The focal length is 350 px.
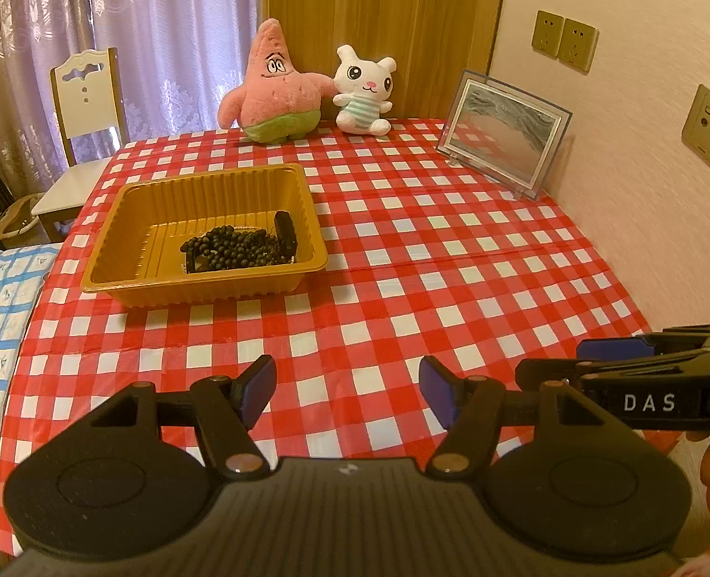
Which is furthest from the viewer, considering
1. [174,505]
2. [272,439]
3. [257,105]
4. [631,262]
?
[257,105]

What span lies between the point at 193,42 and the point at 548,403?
1.668 m

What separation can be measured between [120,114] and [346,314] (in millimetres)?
1510

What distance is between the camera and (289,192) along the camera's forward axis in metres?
0.470

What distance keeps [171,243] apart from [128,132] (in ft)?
4.296

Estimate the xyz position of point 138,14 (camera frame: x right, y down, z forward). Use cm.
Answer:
(-90.1, -113.8, 91.7)

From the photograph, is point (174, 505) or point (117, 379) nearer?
point (174, 505)

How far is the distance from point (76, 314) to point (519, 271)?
58.4 centimetres

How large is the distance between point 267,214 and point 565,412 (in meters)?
0.465

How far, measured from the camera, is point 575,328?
382 mm

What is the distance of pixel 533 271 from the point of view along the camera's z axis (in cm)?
44.7

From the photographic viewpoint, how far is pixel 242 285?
0.359m

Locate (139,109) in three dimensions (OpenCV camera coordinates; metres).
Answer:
(-0.988, -0.814, 1.240)

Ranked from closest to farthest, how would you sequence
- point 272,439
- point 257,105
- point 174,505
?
point 174,505 → point 272,439 → point 257,105

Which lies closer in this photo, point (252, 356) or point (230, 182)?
point (252, 356)

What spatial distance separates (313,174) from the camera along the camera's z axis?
0.569 m

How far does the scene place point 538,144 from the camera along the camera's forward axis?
515 mm

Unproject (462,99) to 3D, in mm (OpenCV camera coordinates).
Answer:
(202, -351, 570)

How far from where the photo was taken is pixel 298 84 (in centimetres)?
56.8

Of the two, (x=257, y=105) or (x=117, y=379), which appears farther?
(x=257, y=105)

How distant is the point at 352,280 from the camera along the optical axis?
414mm

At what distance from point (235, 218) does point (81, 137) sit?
58.57 inches

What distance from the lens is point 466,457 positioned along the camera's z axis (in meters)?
0.062
